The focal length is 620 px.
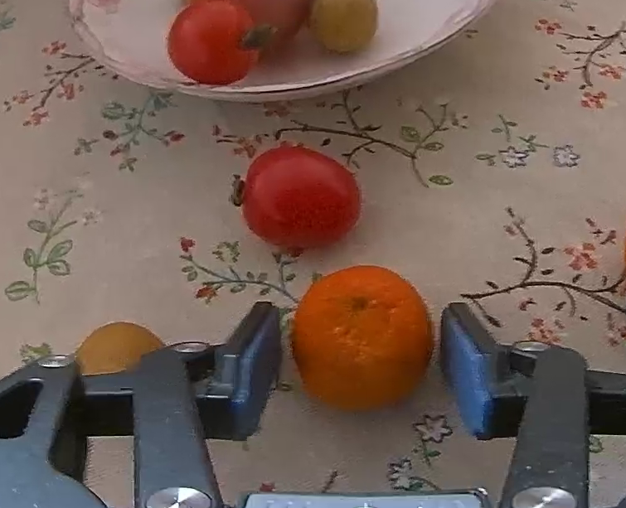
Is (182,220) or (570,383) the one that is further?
(182,220)

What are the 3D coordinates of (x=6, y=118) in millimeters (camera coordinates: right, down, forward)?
(-131, -54, 236)

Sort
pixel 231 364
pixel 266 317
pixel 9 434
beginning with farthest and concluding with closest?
pixel 266 317 → pixel 231 364 → pixel 9 434

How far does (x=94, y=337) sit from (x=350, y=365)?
70 millimetres

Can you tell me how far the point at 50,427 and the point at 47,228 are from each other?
143 mm

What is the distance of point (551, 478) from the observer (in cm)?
6.4

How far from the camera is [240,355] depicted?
0.118m

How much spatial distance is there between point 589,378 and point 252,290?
10.9cm

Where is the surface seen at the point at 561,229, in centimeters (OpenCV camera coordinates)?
(7.8, -0.7, 18.5)

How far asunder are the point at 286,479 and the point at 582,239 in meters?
0.114

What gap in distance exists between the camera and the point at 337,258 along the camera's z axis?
0.620 ft

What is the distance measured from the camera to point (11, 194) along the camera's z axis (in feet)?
0.699

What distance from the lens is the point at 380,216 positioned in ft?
0.641

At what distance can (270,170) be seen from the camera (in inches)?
6.98

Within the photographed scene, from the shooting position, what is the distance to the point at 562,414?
0.084 m

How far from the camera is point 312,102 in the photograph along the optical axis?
0.223 meters

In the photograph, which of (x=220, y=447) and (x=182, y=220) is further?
(x=182, y=220)

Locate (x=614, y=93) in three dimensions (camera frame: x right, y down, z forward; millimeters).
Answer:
(115, -59, 210)

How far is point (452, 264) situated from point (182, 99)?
121 mm

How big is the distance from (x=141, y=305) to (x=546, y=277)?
4.84 inches

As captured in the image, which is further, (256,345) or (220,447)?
(220,447)

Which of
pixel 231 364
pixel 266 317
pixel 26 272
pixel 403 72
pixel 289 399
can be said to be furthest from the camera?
pixel 403 72

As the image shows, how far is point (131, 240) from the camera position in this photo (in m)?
0.198
